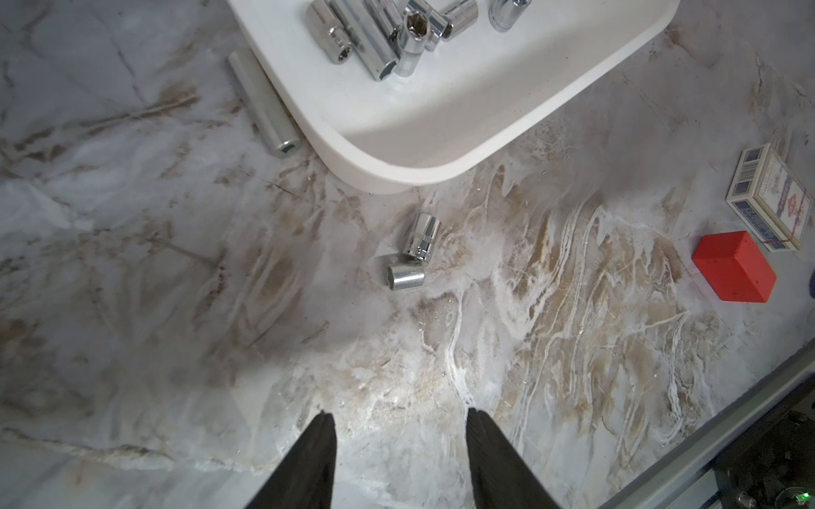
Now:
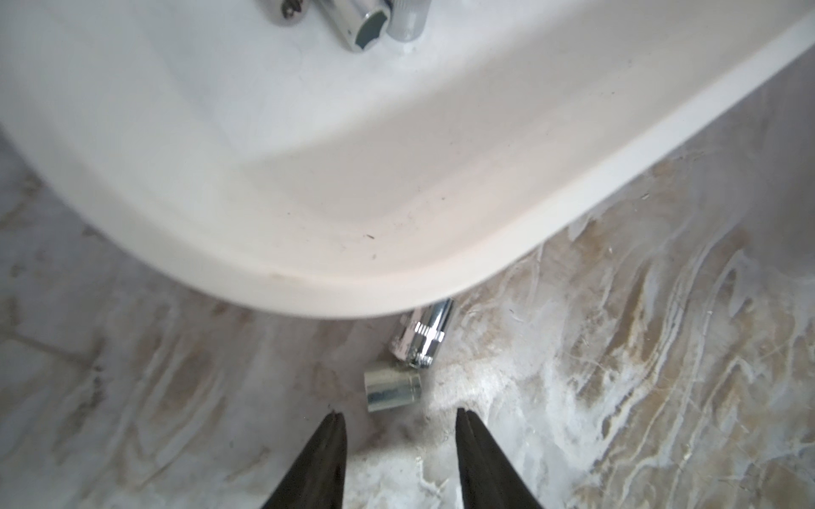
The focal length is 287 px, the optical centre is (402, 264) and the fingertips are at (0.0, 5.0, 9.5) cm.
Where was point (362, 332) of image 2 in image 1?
[384, 248]
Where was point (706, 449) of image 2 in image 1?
[591, 328]
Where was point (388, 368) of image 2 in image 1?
[404, 265]
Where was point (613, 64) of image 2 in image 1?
[520, 96]
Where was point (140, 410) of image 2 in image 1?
[248, 295]
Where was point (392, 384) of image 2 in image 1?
[408, 272]
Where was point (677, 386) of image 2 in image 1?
[571, 287]
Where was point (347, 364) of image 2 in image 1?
[376, 268]
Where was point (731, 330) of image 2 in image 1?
[599, 254]
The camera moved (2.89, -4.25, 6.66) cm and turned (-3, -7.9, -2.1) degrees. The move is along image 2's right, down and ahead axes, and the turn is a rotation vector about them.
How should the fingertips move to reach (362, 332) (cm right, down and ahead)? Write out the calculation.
Same point in image 1: (384, 248)
Lens distortion: small
With the camera's turn undone = (384, 248) rotated by (3, 7.9, 2.1) degrees = (425, 233)
Disparity in y = 233 - 332 = -99 px
Pixels from centre = 233 - 264 = -31 px
Depth = (focal length · move down - pixels from centre · move ahead) / disparity = (287 · (-4.25) - (-31) · 6.66) / (-99) = (-1219.75 - (-206.46)) / (-99) = -1013.29 / (-99) = 10.2 cm
Right of the camera = (x - centre x) · depth / focal length = (362 - 402) · 10.2 / 287 = -1.4 cm
Down from the camera = (y - centre y) · depth / focal length = (332 - 264) · 10.2 / 287 = 2.4 cm
From the fingertips = (right, down, depth) - fingertips = (-1.4, 2.4, 10.2) - (0.0, 5.0, 9.5) = (-1.4, -2.6, 0.7) cm
Would the fingertips close on that exact spot? no
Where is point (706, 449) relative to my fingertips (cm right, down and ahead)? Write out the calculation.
Same point in image 1: (591, 328)
Lens distortion: small
With the camera's turn undone = (591, 328) rotated by (3, 7.9, 2.1) degrees = (648, 327)
Disparity in y = 327 - 449 = -122 px
Pixels from centre = 327 - 264 = 63 px
Depth = (focal length · move down - pixels from centre · move ahead) / disparity = (287 · (-4.25) - 63 · 6.66) / (-122) = (-1219.75 - 419.58) / (-122) = -1639.33 / (-122) = 13.4 cm
Right of the camera ≈ 14.3 cm
Down from the camera ≈ 8.1 cm
From the fingertips = (right, down, depth) - fingertips = (14.3, 8.1, 13.4) - (0.0, 5.0, 9.5) = (14.3, 3.1, 3.9) cm
Would the fingertips close on that exact spot? no
